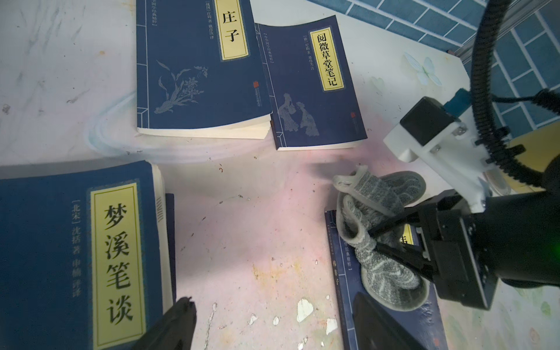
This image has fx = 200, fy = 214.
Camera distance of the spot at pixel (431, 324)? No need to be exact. 0.24 m
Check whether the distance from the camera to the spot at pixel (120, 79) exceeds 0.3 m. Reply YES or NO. NO
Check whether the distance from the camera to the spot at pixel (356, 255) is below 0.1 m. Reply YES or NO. NO
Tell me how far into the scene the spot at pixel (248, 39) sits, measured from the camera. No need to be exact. 0.22 m
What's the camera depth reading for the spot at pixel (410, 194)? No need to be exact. 0.21 m
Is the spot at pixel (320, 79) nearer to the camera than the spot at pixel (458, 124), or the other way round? the spot at pixel (458, 124)
